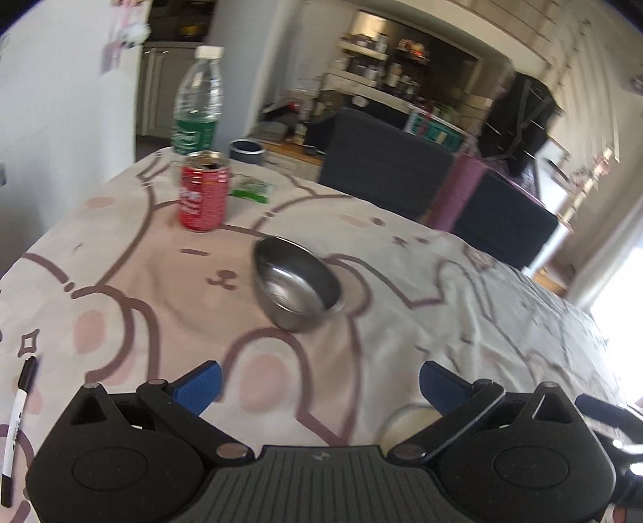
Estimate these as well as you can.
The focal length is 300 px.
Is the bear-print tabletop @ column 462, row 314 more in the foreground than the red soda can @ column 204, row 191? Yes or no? No.
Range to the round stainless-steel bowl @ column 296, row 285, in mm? 349
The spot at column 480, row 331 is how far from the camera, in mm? 405
